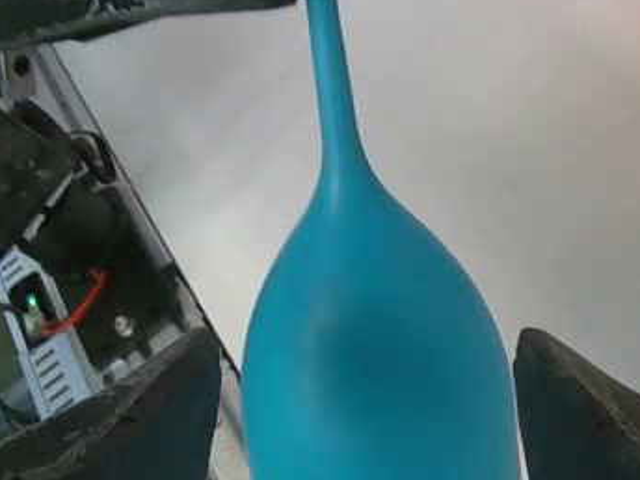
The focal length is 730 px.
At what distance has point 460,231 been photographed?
0.445 metres

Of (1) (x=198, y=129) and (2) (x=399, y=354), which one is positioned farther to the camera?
(1) (x=198, y=129)

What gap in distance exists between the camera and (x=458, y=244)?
442mm

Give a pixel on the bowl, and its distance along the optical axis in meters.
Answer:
(380, 426), 0.173 meters

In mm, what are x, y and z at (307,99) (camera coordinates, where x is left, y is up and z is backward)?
(8, 103, -541)

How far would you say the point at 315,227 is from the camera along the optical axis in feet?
0.585

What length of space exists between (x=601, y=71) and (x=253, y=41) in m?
0.272

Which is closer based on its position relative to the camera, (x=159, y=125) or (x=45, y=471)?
(x=45, y=471)

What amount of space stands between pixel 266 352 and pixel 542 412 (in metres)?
0.076

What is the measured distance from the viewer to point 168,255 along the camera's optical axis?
523 millimetres

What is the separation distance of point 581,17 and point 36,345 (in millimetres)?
442

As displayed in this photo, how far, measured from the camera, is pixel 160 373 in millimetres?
115

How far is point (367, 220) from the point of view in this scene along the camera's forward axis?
0.576ft

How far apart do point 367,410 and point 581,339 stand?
253 mm

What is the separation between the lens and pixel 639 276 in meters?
0.391

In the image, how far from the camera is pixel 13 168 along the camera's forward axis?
0.429m

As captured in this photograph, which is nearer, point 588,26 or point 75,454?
point 75,454

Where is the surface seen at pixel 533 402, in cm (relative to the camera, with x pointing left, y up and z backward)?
(-3.9, -3.0, -13.0)
